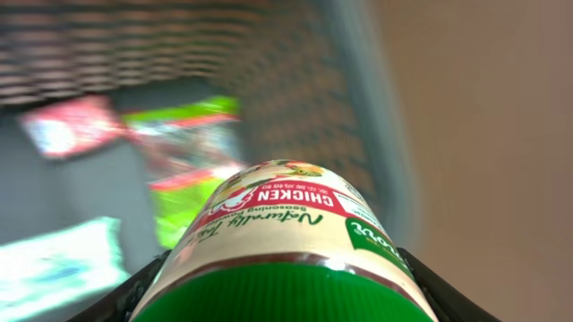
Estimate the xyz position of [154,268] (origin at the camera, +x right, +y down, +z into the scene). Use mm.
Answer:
(-35, 29, 77)

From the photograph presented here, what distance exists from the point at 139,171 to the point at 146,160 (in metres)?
0.016

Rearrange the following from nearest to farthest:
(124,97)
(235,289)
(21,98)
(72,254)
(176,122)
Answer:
(235,289) → (21,98) → (72,254) → (124,97) → (176,122)

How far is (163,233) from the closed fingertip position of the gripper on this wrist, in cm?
32.2

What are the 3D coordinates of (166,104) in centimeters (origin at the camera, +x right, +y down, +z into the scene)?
(-16.1, -7.7, 38.8)

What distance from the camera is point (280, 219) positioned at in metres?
0.070

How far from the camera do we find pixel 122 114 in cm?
35.9

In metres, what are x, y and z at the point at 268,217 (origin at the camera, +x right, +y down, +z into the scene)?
(-0.005, 0.014, 0.071)

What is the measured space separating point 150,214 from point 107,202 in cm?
5.0

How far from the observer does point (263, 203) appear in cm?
7.7

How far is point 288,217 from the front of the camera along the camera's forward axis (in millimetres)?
70

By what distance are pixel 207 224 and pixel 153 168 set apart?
1.091ft

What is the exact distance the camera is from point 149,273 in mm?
75

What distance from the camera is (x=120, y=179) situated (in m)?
0.353

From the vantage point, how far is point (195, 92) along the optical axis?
1.340 feet

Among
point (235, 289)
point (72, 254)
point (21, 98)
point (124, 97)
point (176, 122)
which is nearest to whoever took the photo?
point (235, 289)

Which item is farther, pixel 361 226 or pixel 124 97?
pixel 124 97

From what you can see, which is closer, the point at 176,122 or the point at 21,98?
the point at 21,98

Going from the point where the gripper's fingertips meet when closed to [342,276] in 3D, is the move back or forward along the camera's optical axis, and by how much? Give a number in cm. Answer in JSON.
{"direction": "back", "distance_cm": 3.8}

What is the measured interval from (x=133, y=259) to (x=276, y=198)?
342mm

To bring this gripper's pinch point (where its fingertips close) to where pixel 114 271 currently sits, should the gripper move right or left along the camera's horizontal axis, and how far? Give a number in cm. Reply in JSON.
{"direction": "left", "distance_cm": 20.1}

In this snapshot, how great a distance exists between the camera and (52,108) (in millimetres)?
321

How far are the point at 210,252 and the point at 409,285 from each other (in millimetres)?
45

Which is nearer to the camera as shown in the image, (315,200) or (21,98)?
(315,200)

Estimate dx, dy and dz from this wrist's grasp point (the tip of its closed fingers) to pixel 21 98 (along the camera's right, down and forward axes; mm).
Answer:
(-267, -97, 194)

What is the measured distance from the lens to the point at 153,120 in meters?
0.378

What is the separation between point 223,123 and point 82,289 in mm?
261
